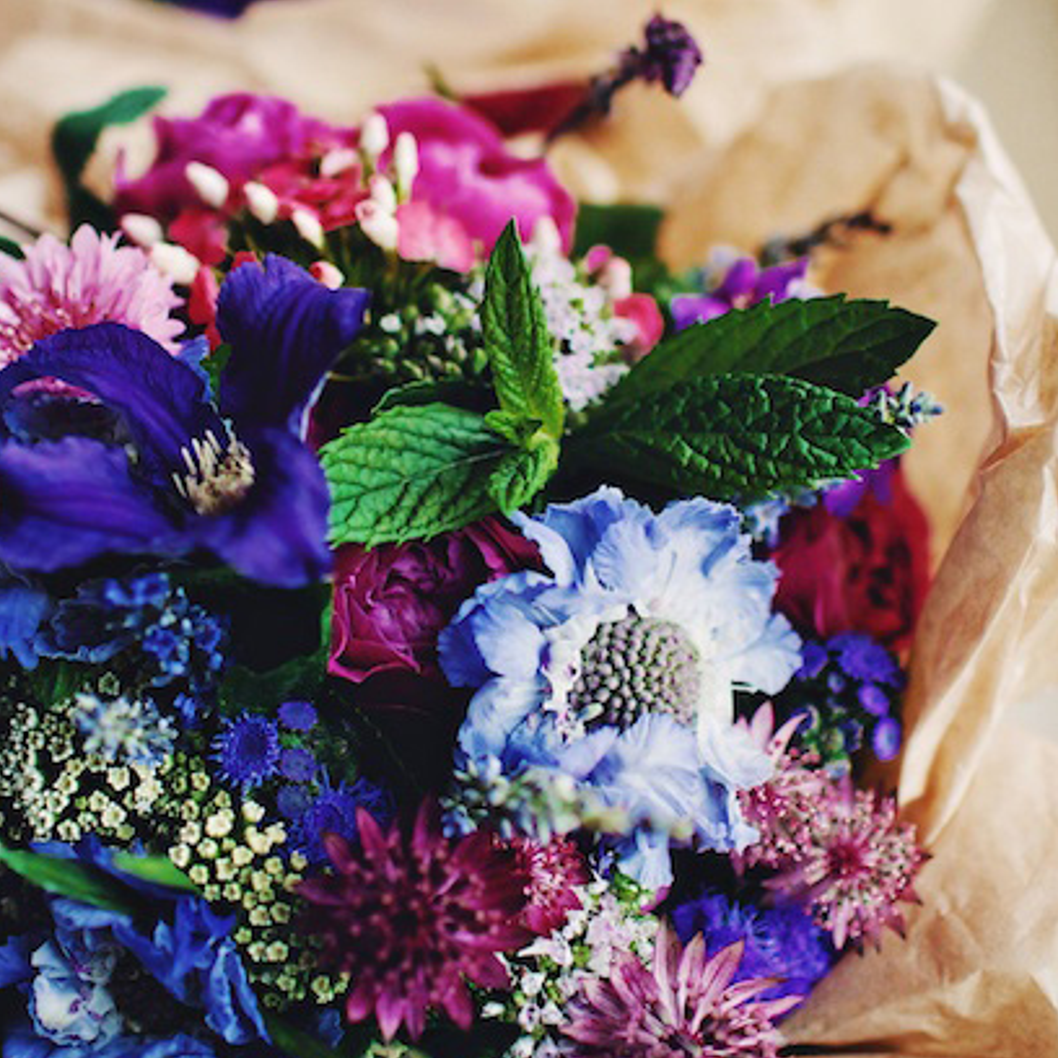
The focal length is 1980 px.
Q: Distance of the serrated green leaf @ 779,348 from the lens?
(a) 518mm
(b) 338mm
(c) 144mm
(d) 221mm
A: (b) 338mm
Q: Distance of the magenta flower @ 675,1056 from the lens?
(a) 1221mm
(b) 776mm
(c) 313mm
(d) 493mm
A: (c) 313mm
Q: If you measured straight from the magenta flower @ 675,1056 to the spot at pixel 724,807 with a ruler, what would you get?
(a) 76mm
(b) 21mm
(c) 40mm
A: (c) 40mm
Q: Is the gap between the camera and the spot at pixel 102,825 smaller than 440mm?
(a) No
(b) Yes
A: (b) Yes
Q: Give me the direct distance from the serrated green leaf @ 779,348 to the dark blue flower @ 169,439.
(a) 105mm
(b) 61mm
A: (a) 105mm
